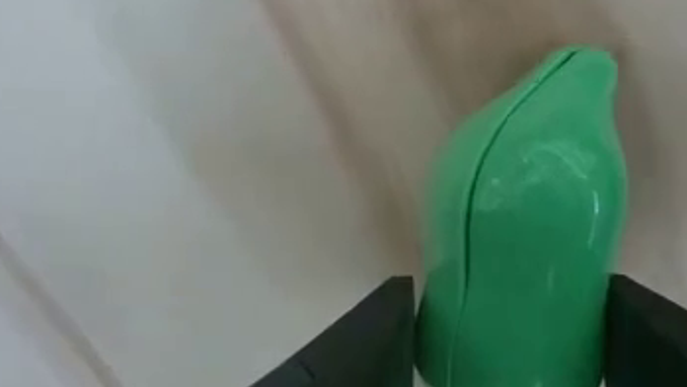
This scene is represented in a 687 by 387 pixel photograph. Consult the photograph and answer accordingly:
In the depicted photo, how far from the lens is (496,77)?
0.105 metres

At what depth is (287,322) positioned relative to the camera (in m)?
0.122

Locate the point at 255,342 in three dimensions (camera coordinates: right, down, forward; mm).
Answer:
(-16, 28, 124)

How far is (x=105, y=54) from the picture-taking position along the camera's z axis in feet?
0.360

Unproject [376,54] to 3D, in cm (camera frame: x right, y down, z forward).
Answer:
(0.6, -2.3, 10.6)

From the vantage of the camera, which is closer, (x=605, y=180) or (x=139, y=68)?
(x=605, y=180)

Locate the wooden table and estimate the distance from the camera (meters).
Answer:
(109, 127), 0.114 meters

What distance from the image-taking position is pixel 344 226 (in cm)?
11.5

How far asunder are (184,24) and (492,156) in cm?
5.4

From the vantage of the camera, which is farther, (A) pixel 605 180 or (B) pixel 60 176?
(B) pixel 60 176

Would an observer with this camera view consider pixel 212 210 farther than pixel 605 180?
Yes

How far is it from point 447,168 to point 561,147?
17 mm

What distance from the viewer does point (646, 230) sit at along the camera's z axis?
0.110 m

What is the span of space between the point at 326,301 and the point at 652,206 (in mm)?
62

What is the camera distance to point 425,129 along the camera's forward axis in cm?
10.9

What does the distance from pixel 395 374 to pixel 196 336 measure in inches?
2.08

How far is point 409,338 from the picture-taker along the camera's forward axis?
92mm

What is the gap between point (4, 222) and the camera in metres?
0.121
